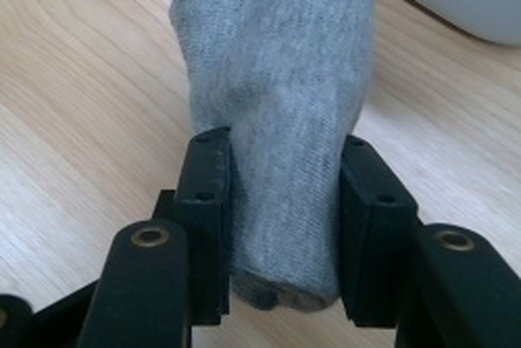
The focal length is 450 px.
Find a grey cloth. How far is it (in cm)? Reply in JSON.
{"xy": [271, 5], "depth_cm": 9.0}
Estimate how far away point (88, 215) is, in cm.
14.9
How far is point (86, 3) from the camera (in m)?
0.169
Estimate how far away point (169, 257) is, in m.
0.064
